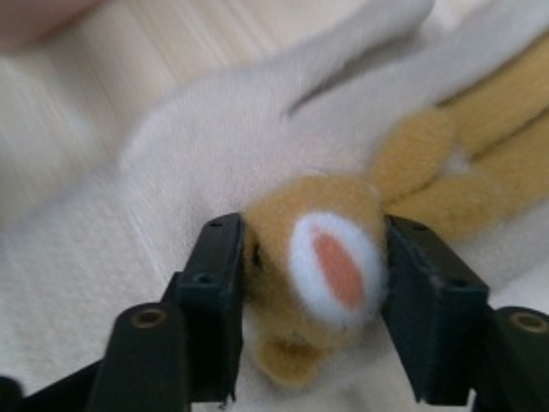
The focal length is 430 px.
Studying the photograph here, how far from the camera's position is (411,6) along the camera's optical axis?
11.2 centimetres

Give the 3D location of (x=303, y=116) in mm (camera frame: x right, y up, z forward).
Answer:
(7, 22, 103)

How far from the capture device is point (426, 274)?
0.07 meters

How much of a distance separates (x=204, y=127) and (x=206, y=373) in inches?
2.38

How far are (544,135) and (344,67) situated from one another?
5.0 cm

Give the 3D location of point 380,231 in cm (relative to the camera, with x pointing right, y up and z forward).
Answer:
(2.0, -0.5, 8.3)

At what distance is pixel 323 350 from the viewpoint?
0.08 meters

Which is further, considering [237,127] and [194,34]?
[194,34]

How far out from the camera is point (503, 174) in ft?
0.31

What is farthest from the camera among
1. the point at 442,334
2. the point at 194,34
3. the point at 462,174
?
the point at 194,34

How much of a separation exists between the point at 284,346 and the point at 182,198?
0.04 metres

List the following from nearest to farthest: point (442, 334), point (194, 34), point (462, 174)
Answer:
1. point (442, 334)
2. point (462, 174)
3. point (194, 34)

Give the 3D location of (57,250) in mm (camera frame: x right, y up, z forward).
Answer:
(-64, -13, 125)

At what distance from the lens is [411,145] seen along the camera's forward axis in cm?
9.3

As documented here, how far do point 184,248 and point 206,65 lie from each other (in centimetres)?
8.7

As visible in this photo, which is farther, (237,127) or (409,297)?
(237,127)

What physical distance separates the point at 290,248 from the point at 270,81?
0.05 meters

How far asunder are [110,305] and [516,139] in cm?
10.9

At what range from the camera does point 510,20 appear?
10.3 cm

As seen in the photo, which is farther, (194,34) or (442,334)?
(194,34)

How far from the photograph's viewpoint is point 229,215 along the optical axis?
0.09 m

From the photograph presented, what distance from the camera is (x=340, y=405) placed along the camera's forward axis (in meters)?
0.14

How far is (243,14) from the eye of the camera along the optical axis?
6.37 inches
